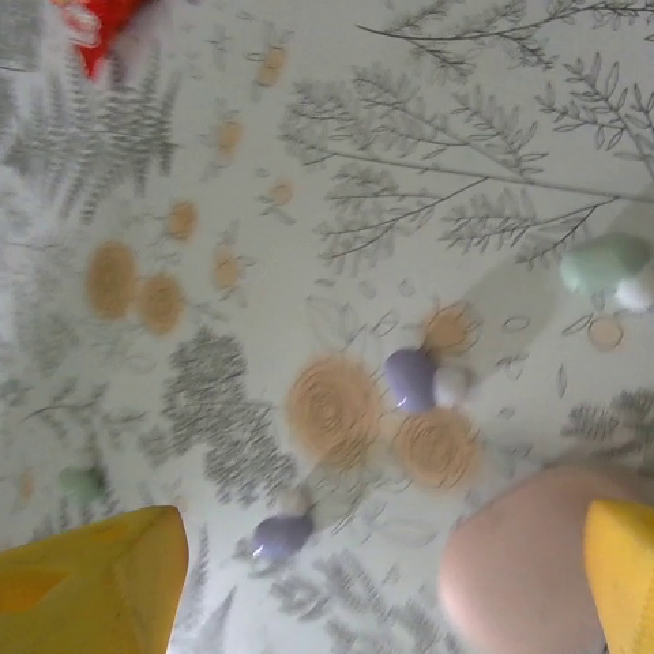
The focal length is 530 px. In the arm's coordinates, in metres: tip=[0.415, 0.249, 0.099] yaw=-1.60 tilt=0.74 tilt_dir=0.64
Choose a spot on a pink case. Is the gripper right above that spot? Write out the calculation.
Pink case: at (525, 566)
Where the gripper would land: (513, 467)
Offset right in the image ≈ 0.010 m
Offset up in the image ≈ -0.020 m
Image right, in the arm's axes = (cos(yaw), sin(yaw)) = (cos(-1.60), sin(-1.60)) = (-0.029, -1.000)
Image up, in the arm's axes = (-sin(yaw), cos(yaw)) = (1.000, -0.029)
Move = offset right * image right + offset up * image up = 0.010 * (-0.029, -1.000) + (-0.020) * (1.000, -0.029) = (-0.020, -0.009) m
New position = tip + move = (0.415, 0.249) + (-0.020, -0.009) = (0.395, 0.240) m
Distance to move = sqrt((-0.020)^2 + (-0.009)^2) = 0.022 m
Lined up (within 0.02 m)? 0.022 >= 0.02, so no
